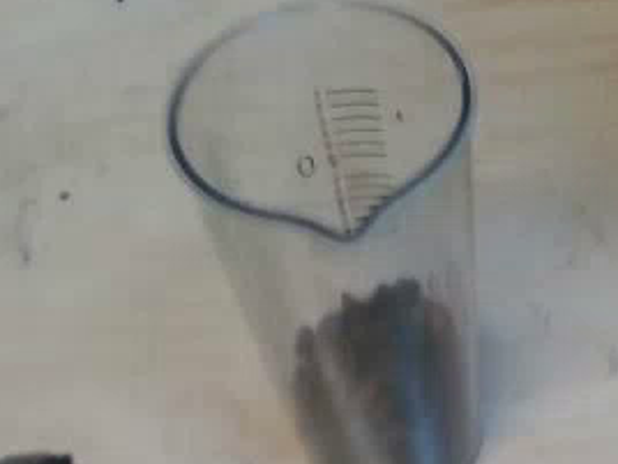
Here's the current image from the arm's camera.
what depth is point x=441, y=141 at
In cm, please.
25.1 cm
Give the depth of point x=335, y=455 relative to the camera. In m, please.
0.293 m
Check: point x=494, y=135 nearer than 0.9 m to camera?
yes
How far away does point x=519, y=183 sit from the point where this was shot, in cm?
36.3 cm
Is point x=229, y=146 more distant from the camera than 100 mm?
yes
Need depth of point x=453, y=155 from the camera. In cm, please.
22.4 cm
